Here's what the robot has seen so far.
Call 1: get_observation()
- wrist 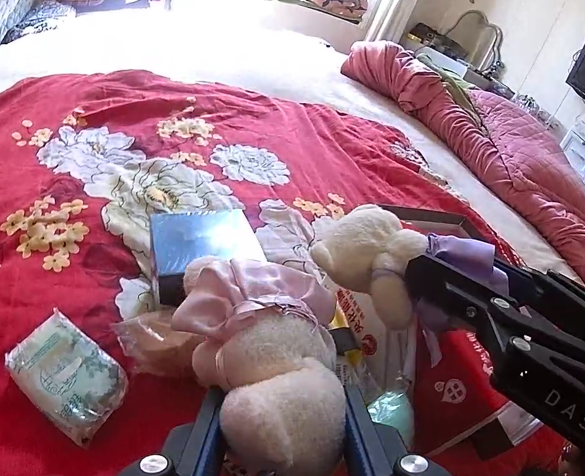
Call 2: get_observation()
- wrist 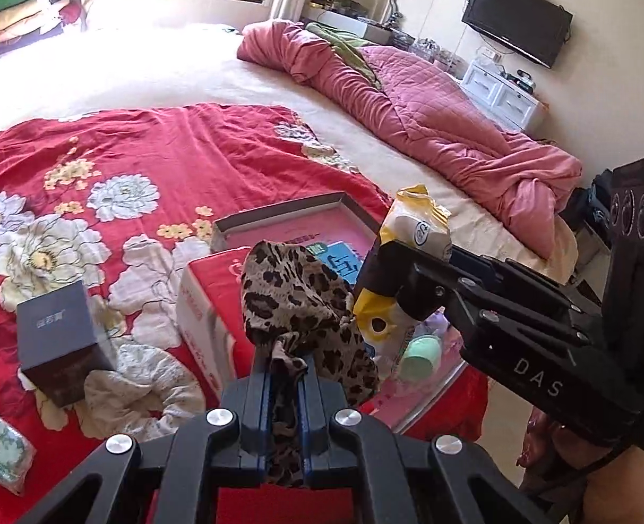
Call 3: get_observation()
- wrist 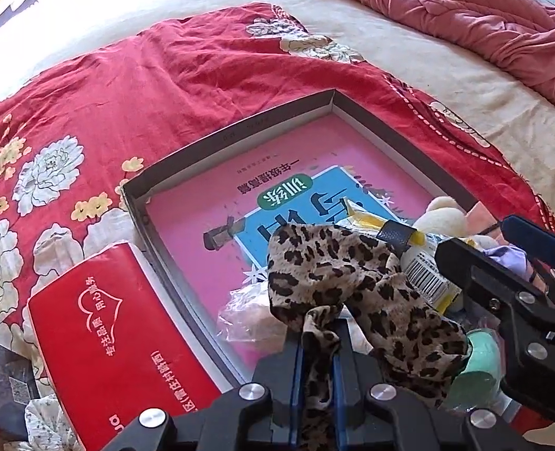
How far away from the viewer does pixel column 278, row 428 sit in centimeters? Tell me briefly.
Looks like 6.8 cm.

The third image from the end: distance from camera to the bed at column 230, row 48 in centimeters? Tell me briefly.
103.0 cm from the camera.

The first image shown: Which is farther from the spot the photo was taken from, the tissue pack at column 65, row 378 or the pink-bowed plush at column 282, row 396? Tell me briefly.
Looks like the tissue pack.

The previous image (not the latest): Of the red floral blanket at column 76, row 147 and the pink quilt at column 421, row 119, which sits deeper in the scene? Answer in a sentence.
It's the pink quilt.

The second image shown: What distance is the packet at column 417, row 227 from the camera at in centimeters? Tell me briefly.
Depth: 15.8 cm.

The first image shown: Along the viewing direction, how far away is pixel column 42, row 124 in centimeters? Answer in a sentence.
It's roughly 40.0 cm from the lens.

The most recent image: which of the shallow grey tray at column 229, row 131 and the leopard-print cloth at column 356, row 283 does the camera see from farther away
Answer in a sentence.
My answer is the shallow grey tray.

